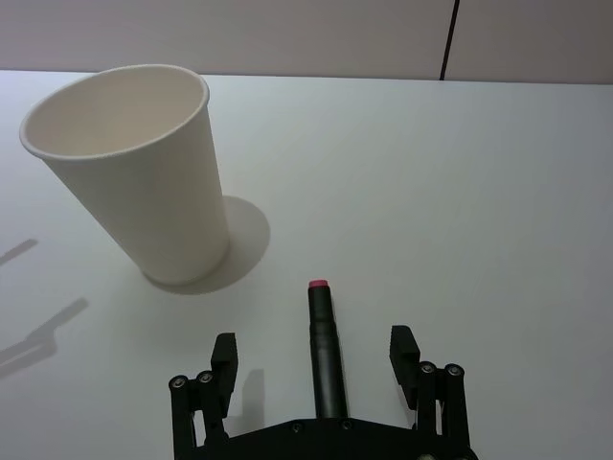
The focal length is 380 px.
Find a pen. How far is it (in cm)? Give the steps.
Pixel: (325, 356)
Edge pixels: (311, 350), (340, 348)
Span in pixels = sqrt((340 - 311)**2 + (350 - 348)**2) = 29 px
Actual span ~ 1.6 cm
Depth = focal length * actual span / span in pixels = 380 * 1.6 / 29 = 21.0 cm
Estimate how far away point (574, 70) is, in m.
0.37
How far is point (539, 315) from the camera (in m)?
0.22
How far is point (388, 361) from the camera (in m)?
0.20
